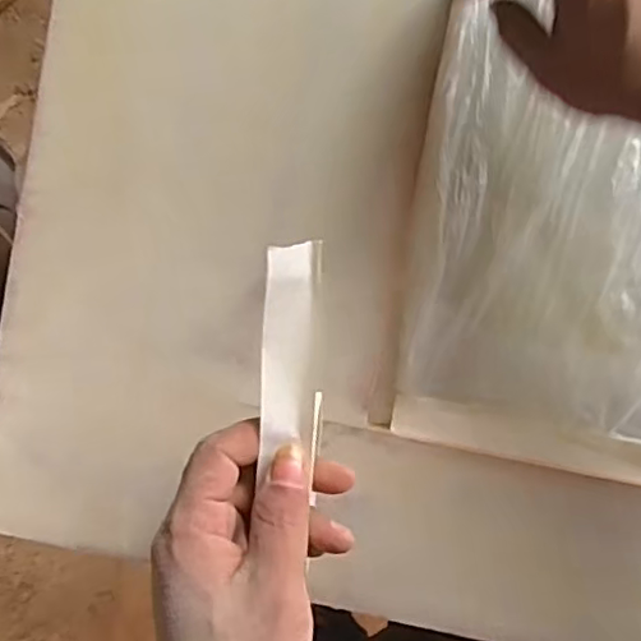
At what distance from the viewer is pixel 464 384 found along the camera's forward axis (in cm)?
43.7

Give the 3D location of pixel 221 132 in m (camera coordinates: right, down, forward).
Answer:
(-0.059, -0.111, 0.440)

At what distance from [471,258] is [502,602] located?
20.4 centimetres

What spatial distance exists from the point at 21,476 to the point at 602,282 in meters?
0.37

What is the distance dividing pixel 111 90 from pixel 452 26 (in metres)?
0.20

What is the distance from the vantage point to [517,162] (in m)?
0.44

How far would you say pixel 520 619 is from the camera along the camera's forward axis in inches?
16.64

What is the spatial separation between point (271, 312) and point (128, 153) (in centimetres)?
19.3

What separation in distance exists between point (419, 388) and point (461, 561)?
10.6 cm

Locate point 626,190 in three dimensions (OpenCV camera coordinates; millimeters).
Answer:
(175, -73, 427)

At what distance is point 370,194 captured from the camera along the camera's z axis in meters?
0.44

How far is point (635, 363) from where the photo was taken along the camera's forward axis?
0.43 m

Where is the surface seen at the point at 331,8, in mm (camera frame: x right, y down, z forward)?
(6, -182, 440)

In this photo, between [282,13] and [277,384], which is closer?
[277,384]

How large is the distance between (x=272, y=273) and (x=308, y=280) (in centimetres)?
1.5

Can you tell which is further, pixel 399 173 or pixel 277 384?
pixel 399 173

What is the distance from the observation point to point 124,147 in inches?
17.03

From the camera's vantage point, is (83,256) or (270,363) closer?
(270,363)

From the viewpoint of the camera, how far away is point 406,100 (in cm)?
43.4

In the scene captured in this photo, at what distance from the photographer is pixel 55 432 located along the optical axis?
1.458 ft

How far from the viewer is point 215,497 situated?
29.0cm
